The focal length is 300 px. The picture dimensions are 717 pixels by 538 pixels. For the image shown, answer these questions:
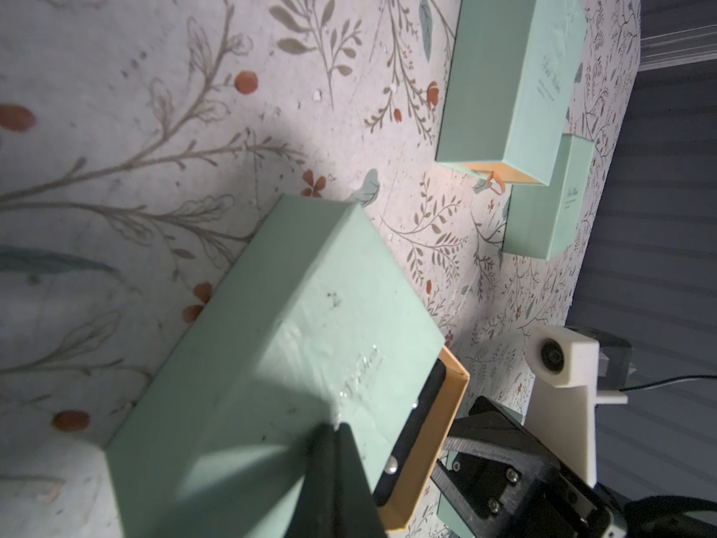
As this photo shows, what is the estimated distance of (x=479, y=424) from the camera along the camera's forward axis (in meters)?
0.20

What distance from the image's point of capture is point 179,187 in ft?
0.25

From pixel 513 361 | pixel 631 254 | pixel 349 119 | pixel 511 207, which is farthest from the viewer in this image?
pixel 631 254

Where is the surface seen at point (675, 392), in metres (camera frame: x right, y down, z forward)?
(0.558, 0.205, 0.588)

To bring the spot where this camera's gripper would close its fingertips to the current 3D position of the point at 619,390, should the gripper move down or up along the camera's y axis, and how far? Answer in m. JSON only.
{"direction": "down", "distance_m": 0.019}

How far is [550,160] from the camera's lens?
0.20 metres

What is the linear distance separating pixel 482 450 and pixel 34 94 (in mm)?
226

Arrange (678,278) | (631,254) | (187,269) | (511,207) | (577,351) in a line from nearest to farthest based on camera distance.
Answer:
(187,269), (577,351), (511,207), (678,278), (631,254)

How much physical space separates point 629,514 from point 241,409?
0.28 meters

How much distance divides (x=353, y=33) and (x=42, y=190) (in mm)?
105

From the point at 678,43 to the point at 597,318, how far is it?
490 mm

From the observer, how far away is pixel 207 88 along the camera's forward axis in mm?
78

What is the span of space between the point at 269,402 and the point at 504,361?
0.37 m

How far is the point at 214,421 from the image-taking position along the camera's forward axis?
0.06 meters

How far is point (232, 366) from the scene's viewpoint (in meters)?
0.07

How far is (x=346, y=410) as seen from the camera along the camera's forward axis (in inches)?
3.58

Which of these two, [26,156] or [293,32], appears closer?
[26,156]

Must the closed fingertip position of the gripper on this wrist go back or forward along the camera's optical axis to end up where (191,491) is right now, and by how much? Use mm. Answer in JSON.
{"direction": "back", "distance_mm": 34}

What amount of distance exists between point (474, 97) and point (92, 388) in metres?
0.18

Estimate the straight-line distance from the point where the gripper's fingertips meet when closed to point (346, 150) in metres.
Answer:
0.10

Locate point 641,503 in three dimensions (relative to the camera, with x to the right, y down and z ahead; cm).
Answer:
(19.0, 14.8, 22.2)

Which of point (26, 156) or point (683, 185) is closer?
point (26, 156)

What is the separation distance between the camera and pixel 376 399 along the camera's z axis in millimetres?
101

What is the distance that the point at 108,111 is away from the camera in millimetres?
63

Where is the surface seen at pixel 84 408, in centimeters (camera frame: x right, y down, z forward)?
(-7.0, 3.3, 7.1)

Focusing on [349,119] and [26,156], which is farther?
[349,119]

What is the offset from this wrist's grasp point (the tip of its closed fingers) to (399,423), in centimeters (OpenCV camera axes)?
(2.3, 0.3, 1.9)
